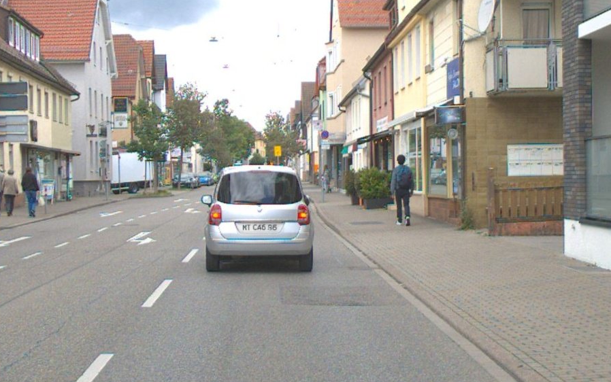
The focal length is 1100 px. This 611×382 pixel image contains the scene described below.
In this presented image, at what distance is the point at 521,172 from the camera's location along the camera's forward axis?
85.4 feet

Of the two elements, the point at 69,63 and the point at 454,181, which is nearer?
the point at 454,181

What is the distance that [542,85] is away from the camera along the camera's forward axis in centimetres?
2484

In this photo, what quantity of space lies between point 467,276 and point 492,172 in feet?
26.9

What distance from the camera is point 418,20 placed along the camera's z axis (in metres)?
32.5

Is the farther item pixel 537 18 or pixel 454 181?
pixel 454 181

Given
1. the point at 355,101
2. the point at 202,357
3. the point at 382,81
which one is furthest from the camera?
the point at 355,101

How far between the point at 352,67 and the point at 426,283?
54166 mm

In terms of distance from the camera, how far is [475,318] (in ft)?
38.0

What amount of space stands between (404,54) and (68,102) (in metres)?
29.5

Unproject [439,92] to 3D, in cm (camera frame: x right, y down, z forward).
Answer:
(369, -258, 3017)

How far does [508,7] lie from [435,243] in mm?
6642

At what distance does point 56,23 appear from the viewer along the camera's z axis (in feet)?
225

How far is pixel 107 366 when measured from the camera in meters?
9.05

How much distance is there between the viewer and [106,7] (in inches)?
2896

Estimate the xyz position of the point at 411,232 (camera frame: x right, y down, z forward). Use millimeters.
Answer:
(2544, 951, 26380)

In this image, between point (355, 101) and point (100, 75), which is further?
point (100, 75)

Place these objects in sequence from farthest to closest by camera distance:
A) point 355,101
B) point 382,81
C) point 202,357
point 355,101
point 382,81
point 202,357

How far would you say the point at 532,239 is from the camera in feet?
72.6

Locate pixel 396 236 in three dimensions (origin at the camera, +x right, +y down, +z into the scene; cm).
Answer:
(211, 99, 2556)

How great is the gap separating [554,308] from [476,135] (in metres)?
14.3

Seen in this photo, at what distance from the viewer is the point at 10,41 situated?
48.7 metres

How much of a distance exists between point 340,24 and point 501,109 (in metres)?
43.1
